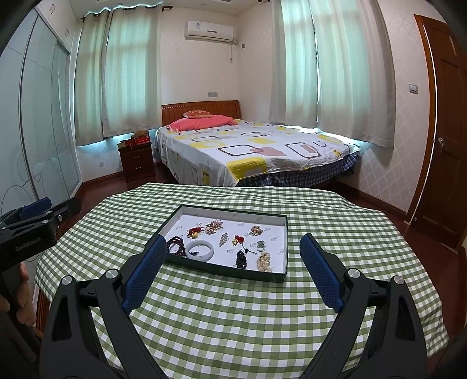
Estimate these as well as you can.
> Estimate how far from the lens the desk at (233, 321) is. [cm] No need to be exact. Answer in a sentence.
Seen from the camera, the desk at (233, 321) lies at a depth of 26 cm.
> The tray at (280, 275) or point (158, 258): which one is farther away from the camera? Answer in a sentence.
Between the tray at (280, 275) and point (158, 258), the more distant from the lens is the tray at (280, 275).
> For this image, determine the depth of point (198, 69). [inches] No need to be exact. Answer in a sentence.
Point (198, 69) has a depth from the camera of 97 in.
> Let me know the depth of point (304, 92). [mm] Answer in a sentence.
The camera sees point (304, 92) at a depth of 1743 mm.
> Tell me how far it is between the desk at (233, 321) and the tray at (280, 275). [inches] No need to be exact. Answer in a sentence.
In the real scene, the desk at (233, 321) and the tray at (280, 275) are separated by 5 in, point to point.
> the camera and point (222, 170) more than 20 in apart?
Yes
